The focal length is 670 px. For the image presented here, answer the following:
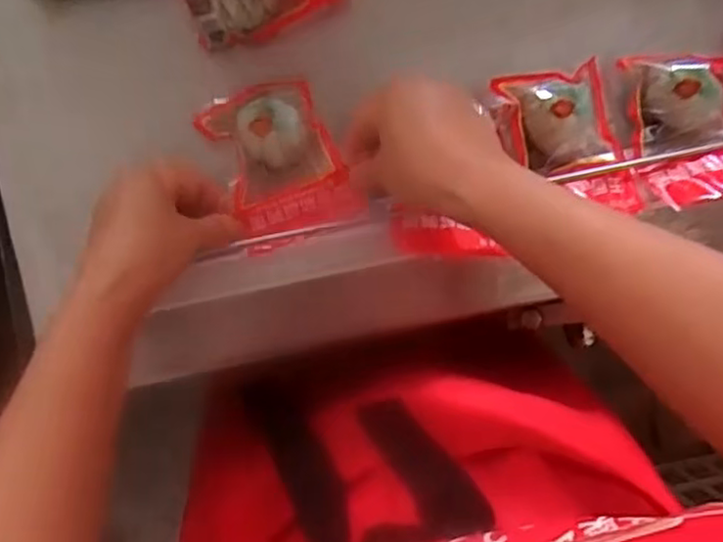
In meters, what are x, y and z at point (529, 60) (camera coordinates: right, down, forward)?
(0.124, -0.157, 0.497)

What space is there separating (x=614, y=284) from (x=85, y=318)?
0.851 ft

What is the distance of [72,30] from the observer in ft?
1.508

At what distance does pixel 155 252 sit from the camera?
1.234ft

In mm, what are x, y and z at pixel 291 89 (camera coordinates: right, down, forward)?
(-50, -127, 462)

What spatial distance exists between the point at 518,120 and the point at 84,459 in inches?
13.90

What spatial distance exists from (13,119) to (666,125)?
46.6cm

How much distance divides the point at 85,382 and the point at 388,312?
0.363 meters

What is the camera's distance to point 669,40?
1.662 ft

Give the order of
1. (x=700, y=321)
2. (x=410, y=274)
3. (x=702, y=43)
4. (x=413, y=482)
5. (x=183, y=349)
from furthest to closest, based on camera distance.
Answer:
1. (x=410, y=274)
2. (x=183, y=349)
3. (x=702, y=43)
4. (x=413, y=482)
5. (x=700, y=321)

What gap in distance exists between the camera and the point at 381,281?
2.143 feet

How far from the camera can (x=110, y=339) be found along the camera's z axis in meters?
0.347

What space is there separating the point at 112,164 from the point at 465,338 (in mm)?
318

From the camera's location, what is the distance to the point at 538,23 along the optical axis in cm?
49.3

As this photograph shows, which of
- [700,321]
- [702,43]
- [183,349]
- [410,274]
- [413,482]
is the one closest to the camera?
[700,321]

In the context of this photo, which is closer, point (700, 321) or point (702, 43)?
point (700, 321)

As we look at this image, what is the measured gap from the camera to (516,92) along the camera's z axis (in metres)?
0.477

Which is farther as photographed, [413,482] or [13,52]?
[13,52]

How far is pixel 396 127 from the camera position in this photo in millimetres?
383

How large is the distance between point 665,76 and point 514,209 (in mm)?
221

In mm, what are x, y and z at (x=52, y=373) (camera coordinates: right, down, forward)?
(-151, 50, 319)

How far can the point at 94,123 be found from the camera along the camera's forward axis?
1.598 ft

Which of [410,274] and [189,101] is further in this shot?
[410,274]
